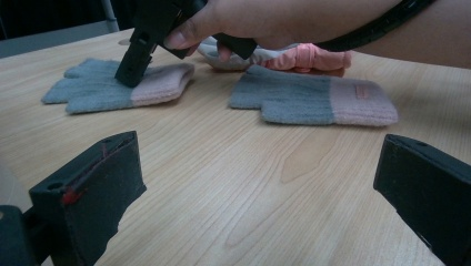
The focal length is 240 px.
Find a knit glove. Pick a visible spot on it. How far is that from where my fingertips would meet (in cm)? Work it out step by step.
Where the fingertips would meet: at (256, 149), depth: about 11.4 cm
Knit glove: at (298, 99), depth: about 23.6 cm
Forward = object depth - fingertip depth = 23.6 - 11.4 = 12.2 cm
Right of the fingertips: about 5.2 cm
Down from the fingertips: about -4.1 cm
Straight-line distance = sqrt(forward^2 + right^2 + down^2) = sqrt(12.2^2 + 5.2^2 + (-4.1)^2) = 13.9 cm
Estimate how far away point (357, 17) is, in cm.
19.5
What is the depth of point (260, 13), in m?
0.202
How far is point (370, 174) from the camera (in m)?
0.173
